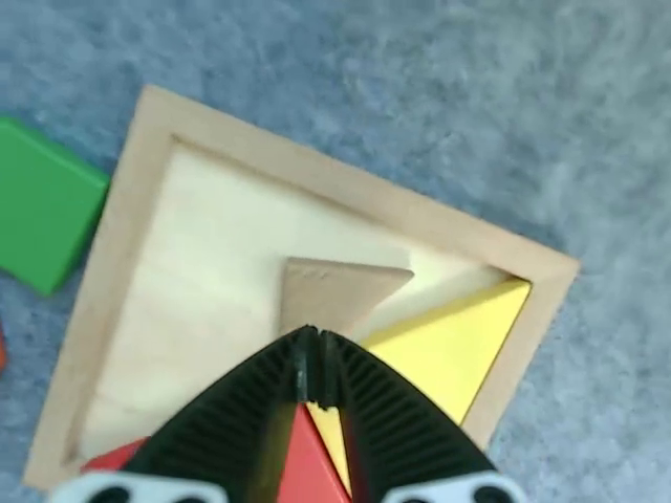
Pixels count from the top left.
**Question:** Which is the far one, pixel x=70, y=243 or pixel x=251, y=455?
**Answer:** pixel x=70, y=243

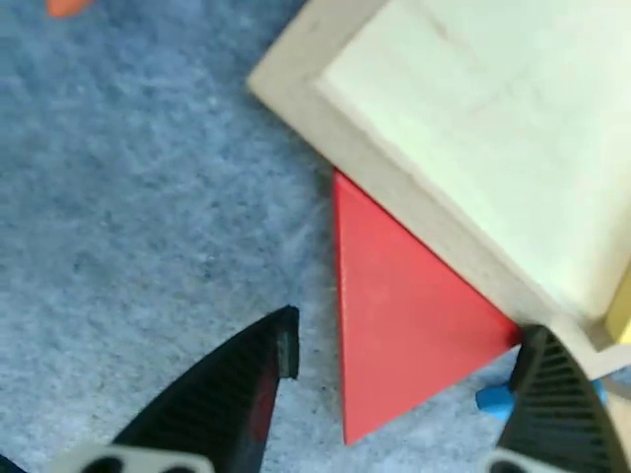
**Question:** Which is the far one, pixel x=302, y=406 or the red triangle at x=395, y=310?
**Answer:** pixel x=302, y=406

